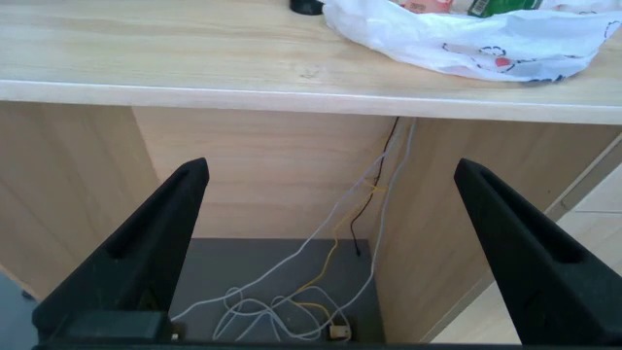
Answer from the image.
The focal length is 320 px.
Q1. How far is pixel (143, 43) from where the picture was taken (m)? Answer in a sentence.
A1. Looking through the camera, pixel (143, 43) is about 0.297 m away.

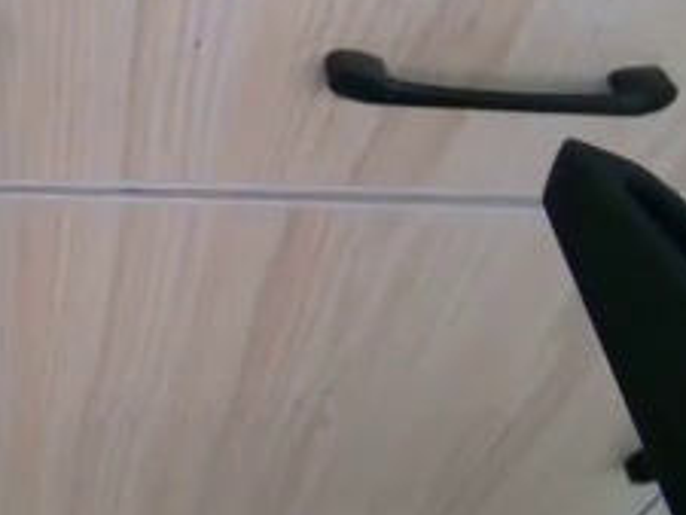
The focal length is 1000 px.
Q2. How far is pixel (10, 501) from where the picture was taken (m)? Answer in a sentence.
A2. Looking through the camera, pixel (10, 501) is about 0.573 m away.

